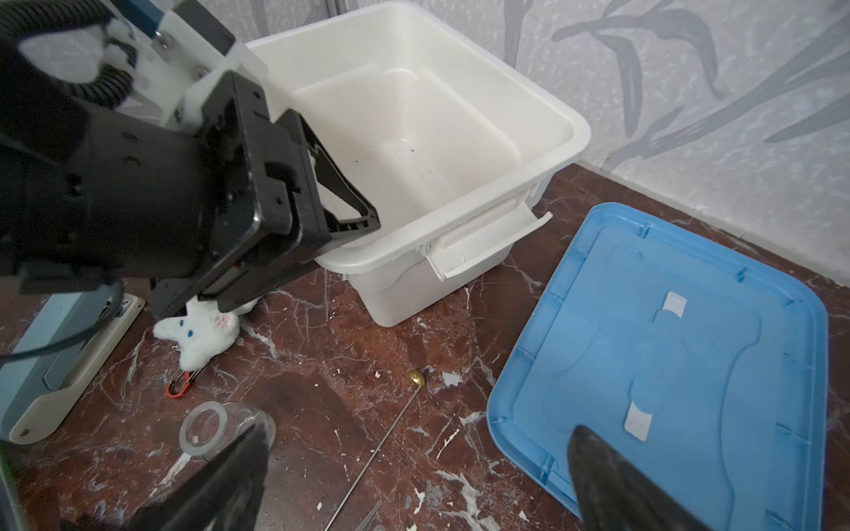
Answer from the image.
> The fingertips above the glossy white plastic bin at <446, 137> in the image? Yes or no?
No
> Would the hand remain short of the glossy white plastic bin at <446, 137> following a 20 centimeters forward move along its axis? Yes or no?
Yes
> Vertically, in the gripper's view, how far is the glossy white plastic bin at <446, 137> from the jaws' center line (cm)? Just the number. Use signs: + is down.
-5.4
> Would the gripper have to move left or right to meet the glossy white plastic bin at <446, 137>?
right
